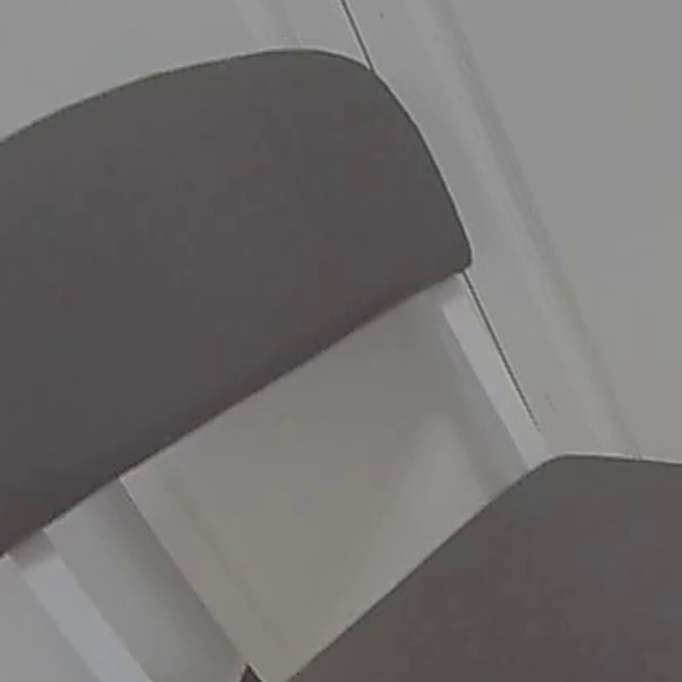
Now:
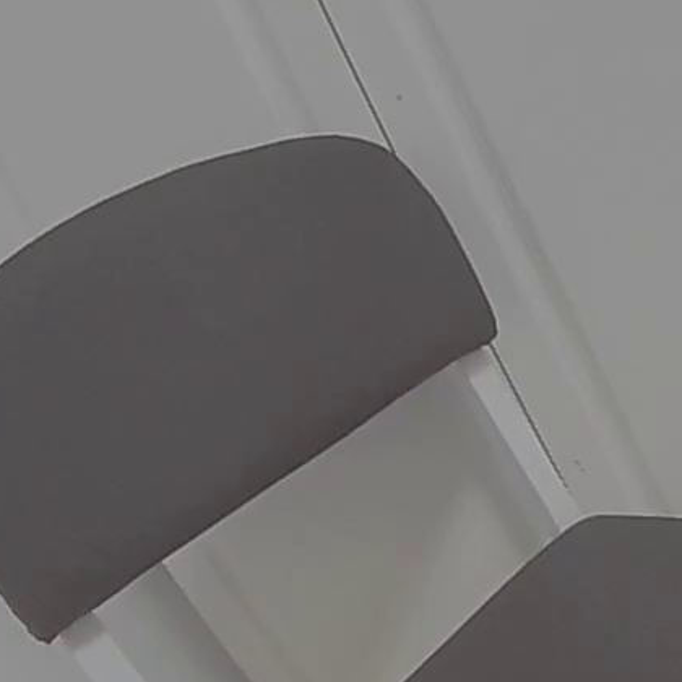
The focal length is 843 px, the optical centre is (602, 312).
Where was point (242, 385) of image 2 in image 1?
[205, 301]
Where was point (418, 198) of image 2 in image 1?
[396, 119]
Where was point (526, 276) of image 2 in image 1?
[507, 212]
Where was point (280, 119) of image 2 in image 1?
[259, 33]
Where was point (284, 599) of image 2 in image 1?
[246, 529]
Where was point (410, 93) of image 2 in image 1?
[394, 12]
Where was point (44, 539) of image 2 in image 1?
out of view
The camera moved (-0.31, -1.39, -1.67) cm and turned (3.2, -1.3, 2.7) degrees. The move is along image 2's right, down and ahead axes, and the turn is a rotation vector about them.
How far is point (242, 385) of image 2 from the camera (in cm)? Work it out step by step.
Match in image 1: (205, 301)
Lens distortion: too large to triangulate
Depth ≈ 50.3 cm
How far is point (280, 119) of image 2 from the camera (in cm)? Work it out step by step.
Match in image 1: (259, 33)
Lens distortion: too large to triangulate
Depth ≈ 64.5 cm
